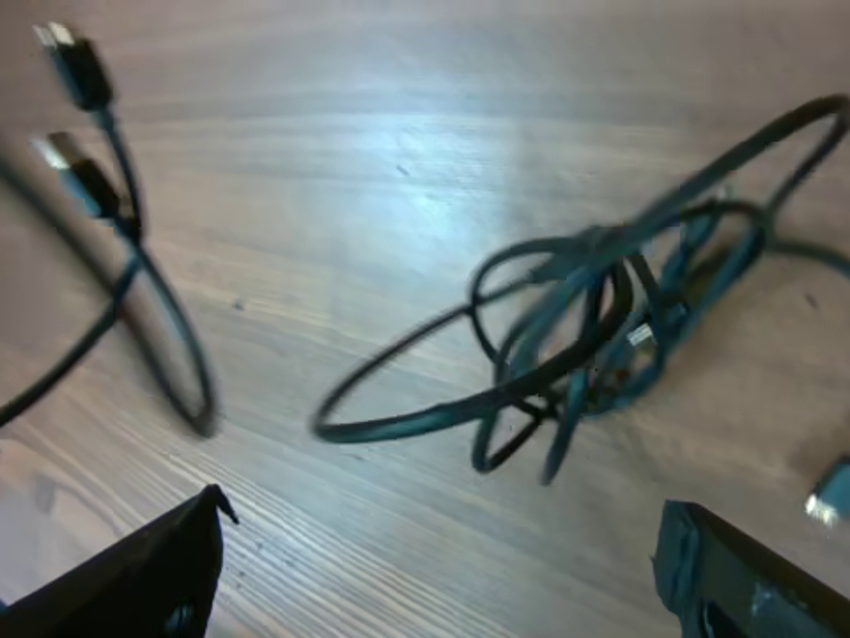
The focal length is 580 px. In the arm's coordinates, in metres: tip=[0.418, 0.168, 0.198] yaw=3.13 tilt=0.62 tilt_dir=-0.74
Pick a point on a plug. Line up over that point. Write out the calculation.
Plug: pixel (845, 486)
Spot straight below the gripper: (652, 380)
Offset right in the image ≈ 0.079 m
Offset up in the image ≈ -0.039 m
Image right, in the arm's axes = (cos(yaw), sin(yaw)) = (cos(3.13), sin(3.13)) = (-1.000, 0.012)
Image up, in the arm's axes = (-sin(yaw), cos(yaw)) = (-0.012, -1.000)
Move = offset right · image right + offset up · image up = 0.079 · (-1.000, 0.012) + (-0.039) · (-0.012, -1.000) = (-0.079, 0.040) m
Goal = tip + move = (0.418, 0.168) + (-0.079, 0.040) = (0.339, 0.208) m
Length of the move = √((-0.079)² + 0.040²) = 0.089 m
Lined up before moving (within 0.02 m)? 0.089 ≥ 0.02, so no
